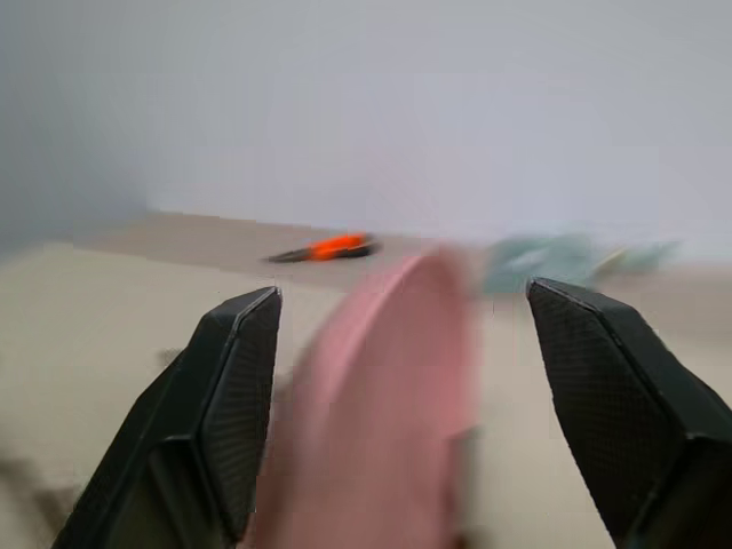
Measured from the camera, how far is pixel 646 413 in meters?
0.063

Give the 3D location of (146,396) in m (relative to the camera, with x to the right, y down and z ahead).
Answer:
(-0.030, 0.017, 0.063)

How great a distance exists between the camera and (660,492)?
0.062 metres

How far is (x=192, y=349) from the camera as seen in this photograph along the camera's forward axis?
0.069m

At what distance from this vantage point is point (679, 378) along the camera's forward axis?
0.062 metres

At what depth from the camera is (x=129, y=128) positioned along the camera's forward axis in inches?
32.47

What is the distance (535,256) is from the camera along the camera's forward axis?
51.5 centimetres

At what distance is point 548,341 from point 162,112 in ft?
2.812

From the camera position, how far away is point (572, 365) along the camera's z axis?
8.2cm

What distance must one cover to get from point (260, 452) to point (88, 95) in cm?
96.5

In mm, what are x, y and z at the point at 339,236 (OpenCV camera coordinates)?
(-33, -60, 712)

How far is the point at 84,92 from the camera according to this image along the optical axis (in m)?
0.829

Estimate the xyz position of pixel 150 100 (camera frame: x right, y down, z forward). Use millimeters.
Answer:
(-373, -310, 796)

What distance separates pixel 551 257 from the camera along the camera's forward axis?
50.1 cm

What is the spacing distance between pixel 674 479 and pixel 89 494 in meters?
0.075

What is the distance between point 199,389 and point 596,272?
0.515m

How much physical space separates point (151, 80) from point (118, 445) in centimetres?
87.9
